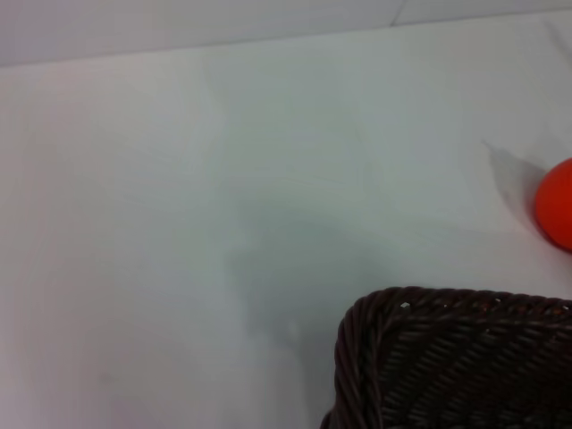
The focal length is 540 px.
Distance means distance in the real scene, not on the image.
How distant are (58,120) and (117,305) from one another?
13.9cm

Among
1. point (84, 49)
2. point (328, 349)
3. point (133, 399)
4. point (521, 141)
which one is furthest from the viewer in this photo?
point (521, 141)

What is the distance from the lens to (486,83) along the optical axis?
54.2 centimetres

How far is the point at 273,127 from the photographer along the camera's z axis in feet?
1.368

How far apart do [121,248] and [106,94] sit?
0.419ft

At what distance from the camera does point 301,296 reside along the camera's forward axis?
1.098ft

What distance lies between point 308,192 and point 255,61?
0.451 feet

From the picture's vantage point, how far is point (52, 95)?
0.369 metres

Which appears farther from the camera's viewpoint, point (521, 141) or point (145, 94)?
point (521, 141)

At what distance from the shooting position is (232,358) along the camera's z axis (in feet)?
0.978

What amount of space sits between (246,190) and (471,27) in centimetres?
37.8

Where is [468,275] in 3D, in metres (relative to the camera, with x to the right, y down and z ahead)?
(0.133, 0.041, 0.385)

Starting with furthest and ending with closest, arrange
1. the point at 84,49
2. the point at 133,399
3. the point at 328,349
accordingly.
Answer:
the point at 84,49, the point at 328,349, the point at 133,399

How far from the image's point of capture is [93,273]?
303 mm

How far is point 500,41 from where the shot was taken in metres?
0.604

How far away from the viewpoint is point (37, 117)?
35.4cm

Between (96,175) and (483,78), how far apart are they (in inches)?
15.47

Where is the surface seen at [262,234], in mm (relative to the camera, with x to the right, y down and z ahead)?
(-11, 12, 353)

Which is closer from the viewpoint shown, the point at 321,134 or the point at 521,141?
the point at 321,134

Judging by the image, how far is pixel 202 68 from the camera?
1.411 ft

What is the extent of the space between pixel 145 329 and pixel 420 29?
427 millimetres

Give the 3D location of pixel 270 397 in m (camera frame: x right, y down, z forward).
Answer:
(-0.005, 0.096, 0.292)

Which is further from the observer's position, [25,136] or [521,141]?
[521,141]
